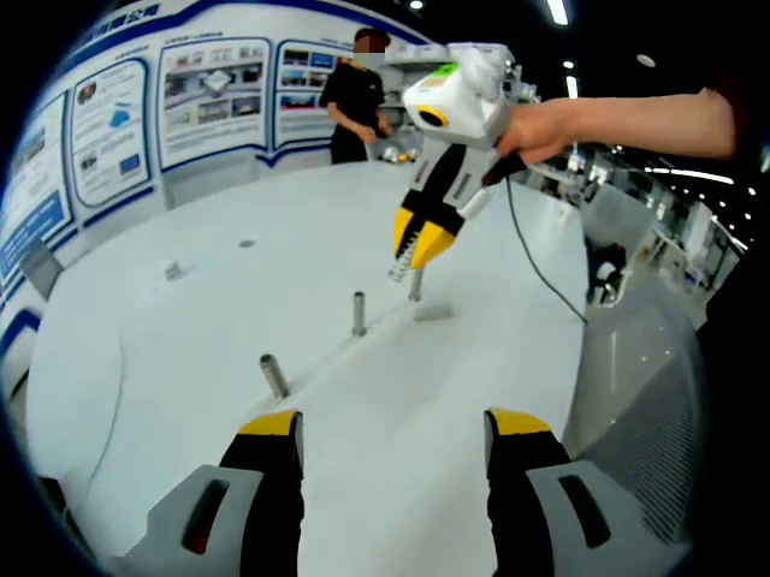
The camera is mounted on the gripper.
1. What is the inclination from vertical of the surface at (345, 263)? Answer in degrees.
90°.
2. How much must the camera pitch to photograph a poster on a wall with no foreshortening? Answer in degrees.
37°.
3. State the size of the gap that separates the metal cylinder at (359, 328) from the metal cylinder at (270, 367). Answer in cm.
10.1 centimetres.
